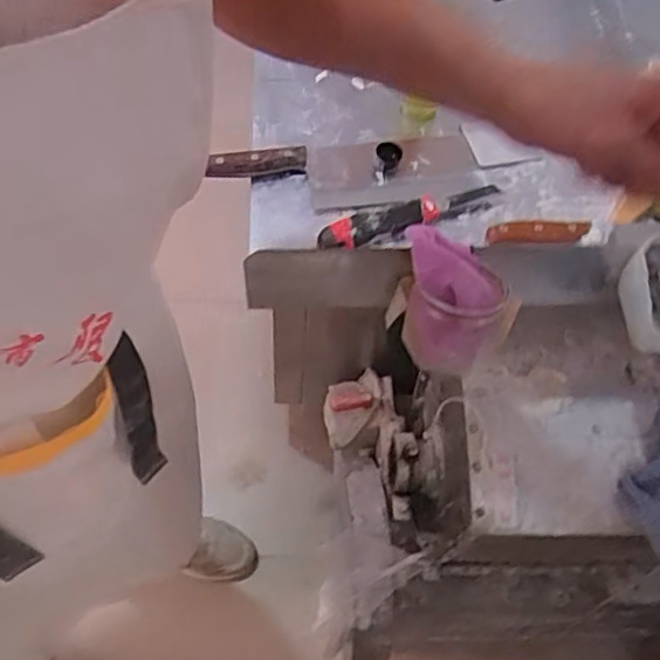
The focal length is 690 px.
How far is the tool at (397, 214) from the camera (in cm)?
76.2
